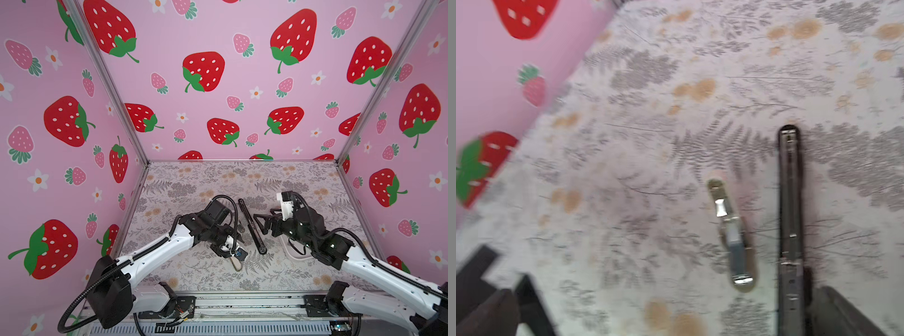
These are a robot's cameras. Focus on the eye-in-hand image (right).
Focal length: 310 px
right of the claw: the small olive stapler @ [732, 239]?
Yes.
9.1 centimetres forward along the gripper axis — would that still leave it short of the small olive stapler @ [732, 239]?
Yes.
